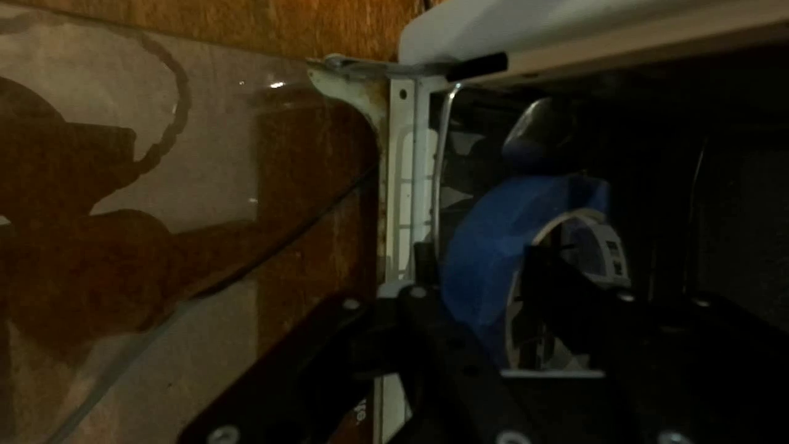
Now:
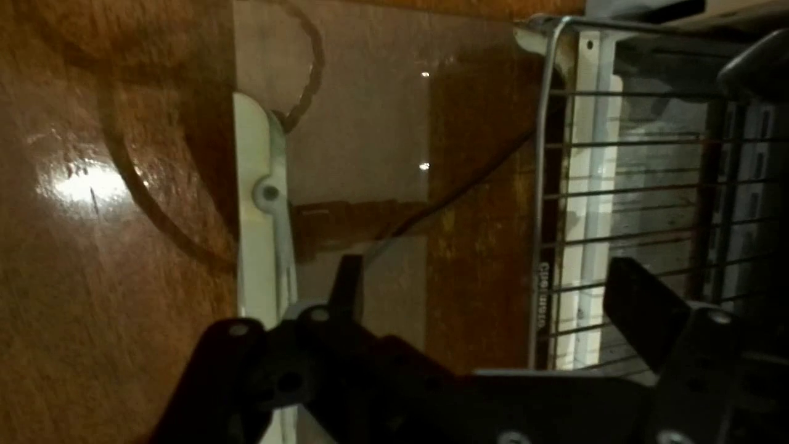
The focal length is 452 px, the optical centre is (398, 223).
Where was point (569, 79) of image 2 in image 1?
[381, 131]
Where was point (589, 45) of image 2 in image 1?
[402, 95]
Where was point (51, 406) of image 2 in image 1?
out of view
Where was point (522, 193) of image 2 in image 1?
[343, 260]
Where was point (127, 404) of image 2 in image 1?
out of view
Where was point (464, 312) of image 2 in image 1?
hidden
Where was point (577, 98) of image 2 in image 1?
[391, 153]
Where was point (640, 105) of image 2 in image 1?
[468, 161]
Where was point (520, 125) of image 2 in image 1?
[337, 181]
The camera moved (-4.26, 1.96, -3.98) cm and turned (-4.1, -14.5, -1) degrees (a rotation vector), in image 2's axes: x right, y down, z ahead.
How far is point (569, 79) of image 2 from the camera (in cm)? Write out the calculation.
Same point in image 1: (381, 131)
Lens distortion: small
With the camera's turn undone = (381, 131) rotated by (4.1, 14.5, 1) degrees = (500, 95)
Shift in x = 500 − 569 = -69 px
Pixels from centre = 500 − 398 = 102 px
Depth = (focal length × move right − pixels from centre × move ahead) ÷ shift = (452 × (-4.26) − 102 × (-3.98)) ÷ (-69) = (-1925.52 − (-405.96)) ÷ (-69) = -1519.56 ÷ (-69) = 22.0 cm
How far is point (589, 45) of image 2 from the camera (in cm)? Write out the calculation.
Same point in image 1: (402, 95)
Lens distortion: small
With the camera's turn undone = (402, 95) rotated by (4.1, 14.5, 1) degrees = (523, 55)
Shift in x = 523 − 589 = -66 px
Pixels from centre = 523 − 398 = 125 px
Depth = (focal length × move right − pixels from centre × move ahead) ÷ shift = (452 × (-4.26) − 125 × (-3.98)) ÷ (-66) = (-1925.52 − (-497.5)) ÷ (-66) = -1428.02 ÷ (-66) = 21.6 cm
